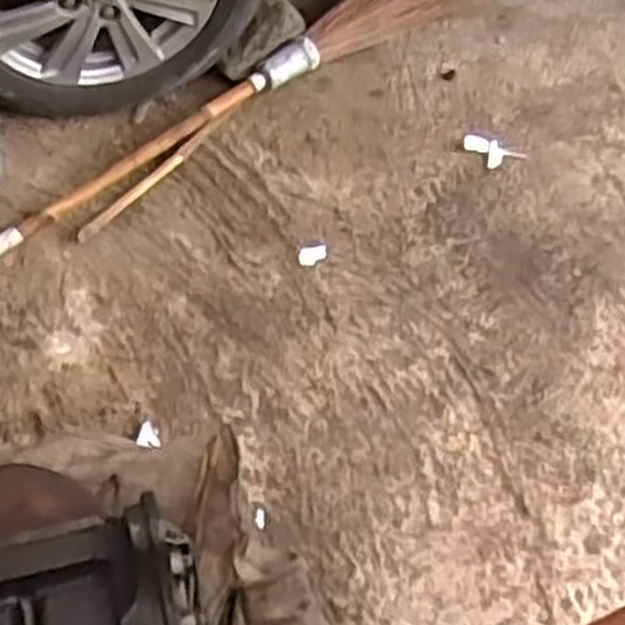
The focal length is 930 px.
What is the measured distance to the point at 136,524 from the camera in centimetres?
51.2

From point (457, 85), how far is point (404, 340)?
509mm

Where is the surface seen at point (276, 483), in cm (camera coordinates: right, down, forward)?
(-5.3, 23.1, 132.8)

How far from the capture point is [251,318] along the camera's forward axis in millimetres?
1451

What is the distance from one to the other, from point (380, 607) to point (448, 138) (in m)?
0.76

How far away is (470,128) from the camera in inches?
63.46

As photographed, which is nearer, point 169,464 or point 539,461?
point 169,464

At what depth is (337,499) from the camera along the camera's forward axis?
1.32 meters

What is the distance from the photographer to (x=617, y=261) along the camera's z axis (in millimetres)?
1525

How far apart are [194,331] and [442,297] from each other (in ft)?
1.26

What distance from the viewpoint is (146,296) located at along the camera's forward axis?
1.46 metres

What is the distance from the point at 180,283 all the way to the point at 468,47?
0.69m

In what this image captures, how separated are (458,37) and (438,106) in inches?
6.56

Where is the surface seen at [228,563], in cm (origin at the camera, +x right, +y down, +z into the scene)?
(-6.3, 17.9, 70.0)

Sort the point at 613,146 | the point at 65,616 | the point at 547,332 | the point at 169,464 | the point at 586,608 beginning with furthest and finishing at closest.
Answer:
1. the point at 613,146
2. the point at 547,332
3. the point at 586,608
4. the point at 169,464
5. the point at 65,616

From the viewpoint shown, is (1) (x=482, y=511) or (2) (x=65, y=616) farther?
(1) (x=482, y=511)

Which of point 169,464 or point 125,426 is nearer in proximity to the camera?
point 169,464

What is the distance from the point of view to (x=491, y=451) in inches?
53.94

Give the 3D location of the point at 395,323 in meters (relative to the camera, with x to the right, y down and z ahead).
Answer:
(0.122, 0.013, 1.454)

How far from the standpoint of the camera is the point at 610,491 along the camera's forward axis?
1.36 metres

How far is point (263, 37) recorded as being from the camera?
5.155 feet

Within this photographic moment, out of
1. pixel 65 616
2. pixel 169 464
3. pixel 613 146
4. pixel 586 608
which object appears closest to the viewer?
pixel 65 616

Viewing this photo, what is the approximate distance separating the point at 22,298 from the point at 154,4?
20.24 inches
